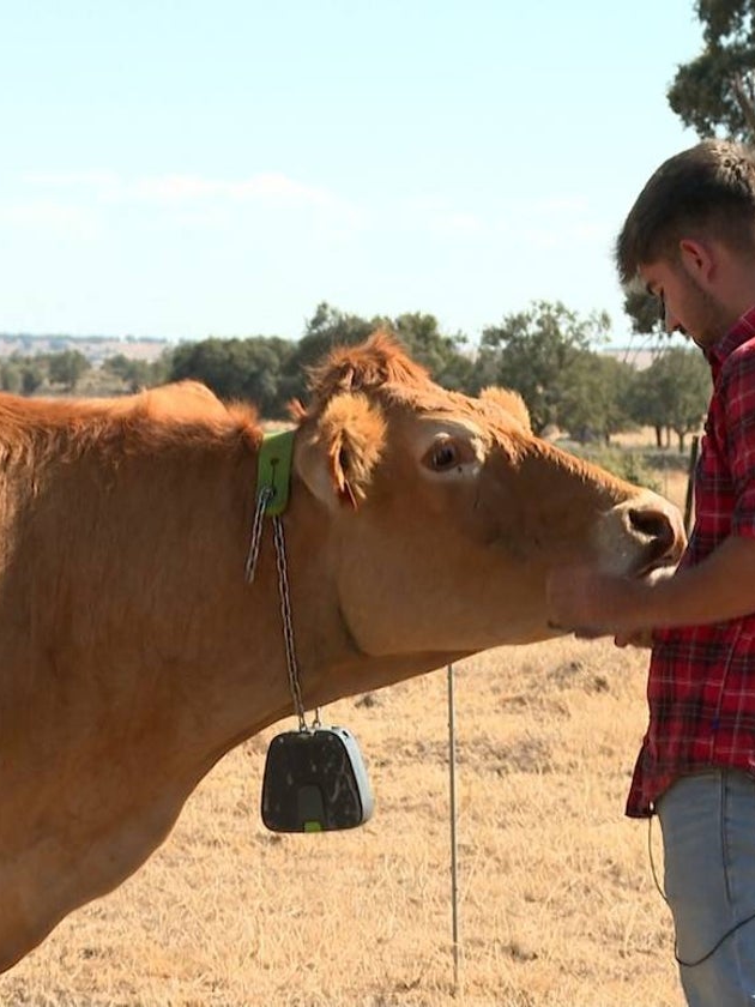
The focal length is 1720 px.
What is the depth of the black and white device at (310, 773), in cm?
452.3
